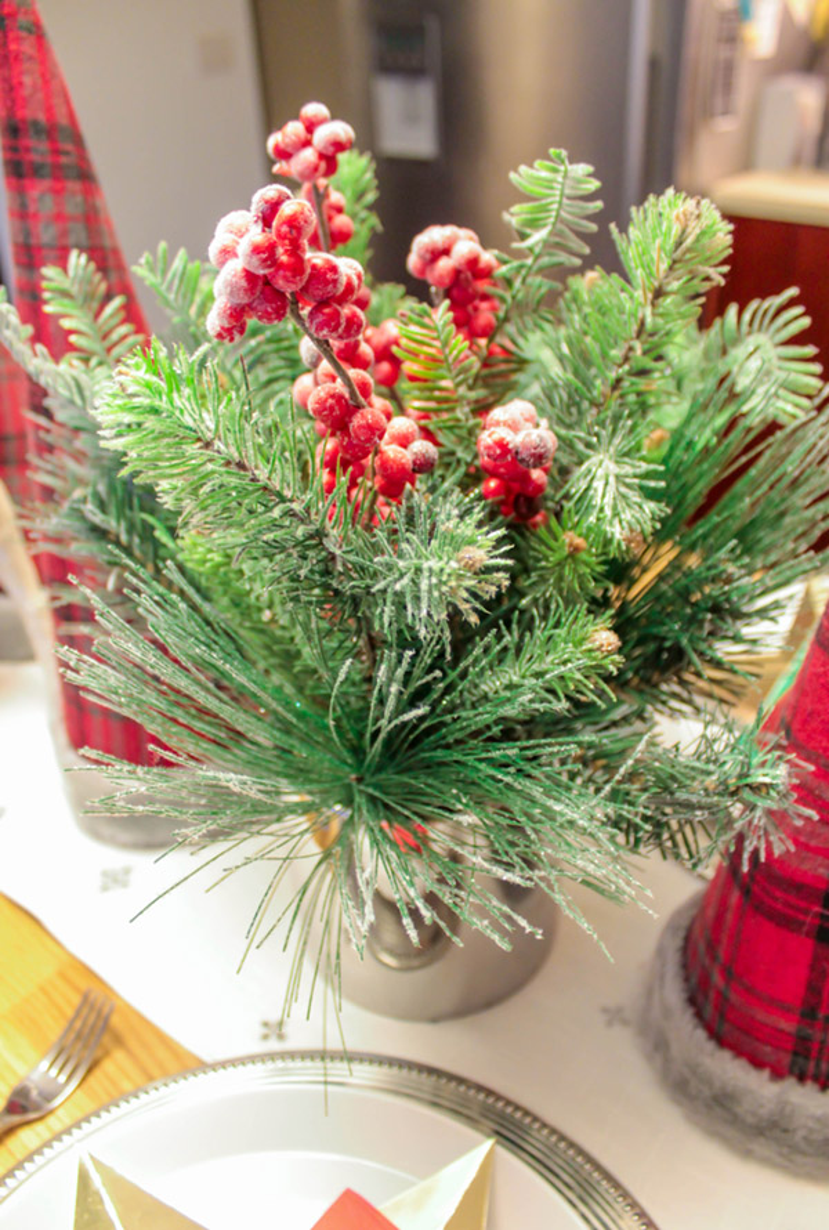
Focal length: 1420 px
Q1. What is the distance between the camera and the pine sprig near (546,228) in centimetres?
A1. I'd say 63.5 centimetres.

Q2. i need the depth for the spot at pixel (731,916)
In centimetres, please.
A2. Its depth is about 66.5 centimetres.

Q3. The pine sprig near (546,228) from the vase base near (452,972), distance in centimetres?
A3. 36.2 centimetres

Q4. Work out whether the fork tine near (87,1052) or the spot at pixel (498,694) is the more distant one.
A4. The fork tine near (87,1052).

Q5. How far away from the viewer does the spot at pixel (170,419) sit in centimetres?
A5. 52.8 centimetres, roughly.

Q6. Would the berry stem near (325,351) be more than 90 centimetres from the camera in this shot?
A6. no

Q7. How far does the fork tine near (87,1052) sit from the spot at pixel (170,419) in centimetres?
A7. Straight line: 35.8 centimetres.

